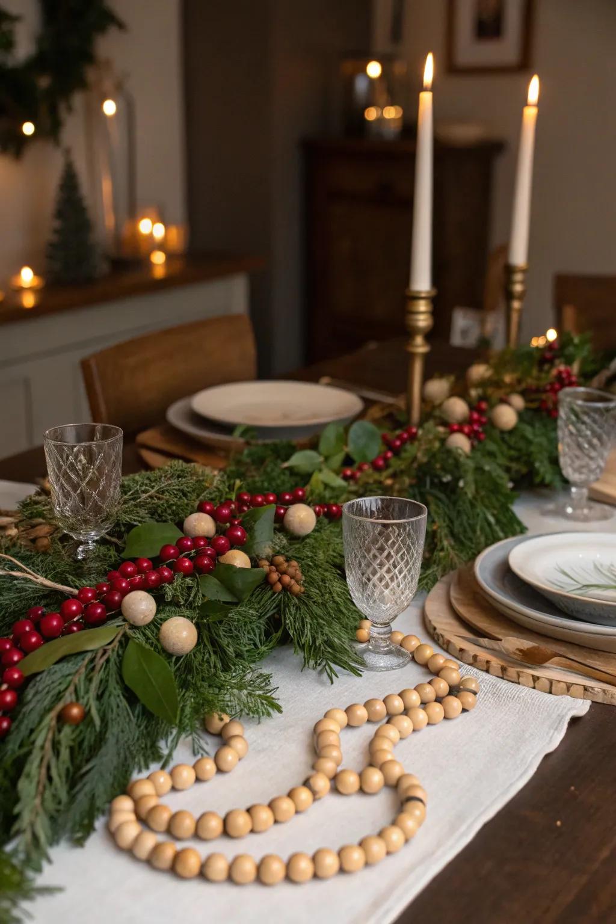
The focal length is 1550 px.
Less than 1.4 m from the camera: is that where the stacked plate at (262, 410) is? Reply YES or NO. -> NO
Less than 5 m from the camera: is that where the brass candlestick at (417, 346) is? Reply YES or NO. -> YES
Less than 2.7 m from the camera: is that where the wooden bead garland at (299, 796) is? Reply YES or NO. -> YES
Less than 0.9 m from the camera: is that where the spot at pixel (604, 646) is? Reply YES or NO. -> NO
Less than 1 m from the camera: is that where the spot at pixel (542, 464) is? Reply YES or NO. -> NO
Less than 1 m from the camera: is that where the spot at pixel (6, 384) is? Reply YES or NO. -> NO
